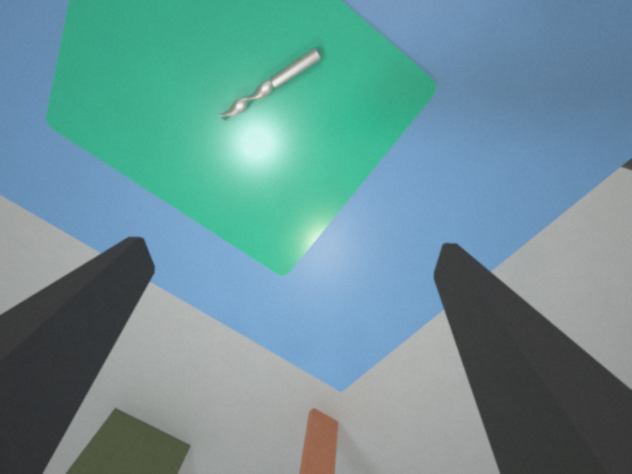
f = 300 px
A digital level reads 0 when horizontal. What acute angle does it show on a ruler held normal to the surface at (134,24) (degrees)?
90
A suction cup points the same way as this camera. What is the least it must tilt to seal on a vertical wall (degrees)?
62
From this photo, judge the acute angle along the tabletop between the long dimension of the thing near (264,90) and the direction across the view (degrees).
29
